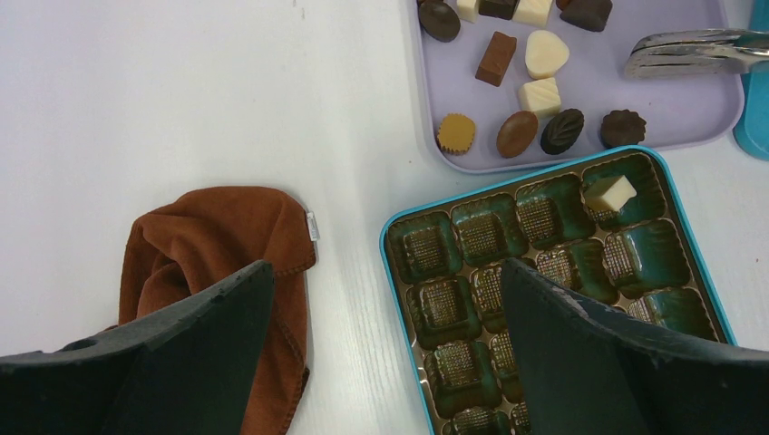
The gap from the gripper tips to the reddish-brown cloth seen at column 228, row 227 is around 8.4 in.
Counting only the direction the gripper points, the purple tray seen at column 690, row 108 is ahead of the jaw tips by 6.4 in.
The sideways correction needed to align the end effector with the purple tray is 8.8 in to the right.
